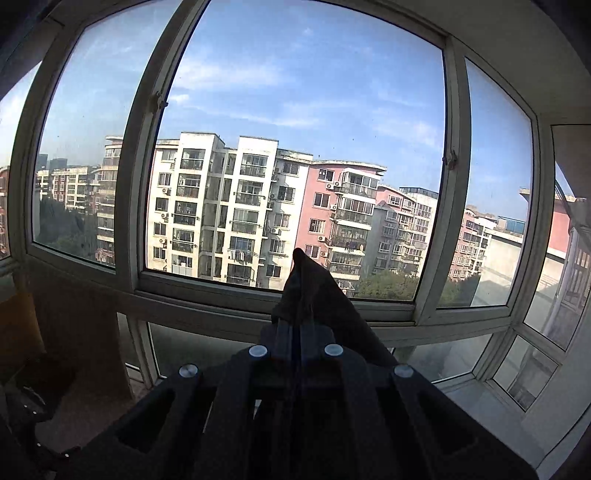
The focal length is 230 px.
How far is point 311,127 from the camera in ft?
1.50

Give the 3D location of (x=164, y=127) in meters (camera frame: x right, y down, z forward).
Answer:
(-0.320, -0.290, 0.430)

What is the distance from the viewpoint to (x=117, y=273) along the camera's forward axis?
0.47 metres

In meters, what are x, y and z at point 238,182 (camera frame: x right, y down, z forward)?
(-0.133, -0.149, 0.505)

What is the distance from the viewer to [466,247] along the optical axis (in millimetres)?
599

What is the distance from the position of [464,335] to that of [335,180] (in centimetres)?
77.0

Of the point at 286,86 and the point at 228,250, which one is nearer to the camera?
the point at 286,86

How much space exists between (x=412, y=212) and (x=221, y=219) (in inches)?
19.77

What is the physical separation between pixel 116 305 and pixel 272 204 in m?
0.53

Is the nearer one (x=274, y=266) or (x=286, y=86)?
(x=286, y=86)

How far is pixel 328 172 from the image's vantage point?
51.3 centimetres

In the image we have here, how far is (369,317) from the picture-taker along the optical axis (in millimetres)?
626

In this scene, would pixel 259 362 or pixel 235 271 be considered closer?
pixel 259 362

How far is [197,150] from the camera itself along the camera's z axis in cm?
47.2

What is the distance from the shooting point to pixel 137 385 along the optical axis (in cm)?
57.2

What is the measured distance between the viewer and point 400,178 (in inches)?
20.63

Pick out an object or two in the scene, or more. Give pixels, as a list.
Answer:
- dark garment (314, 292)

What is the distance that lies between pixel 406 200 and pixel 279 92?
41.5 cm
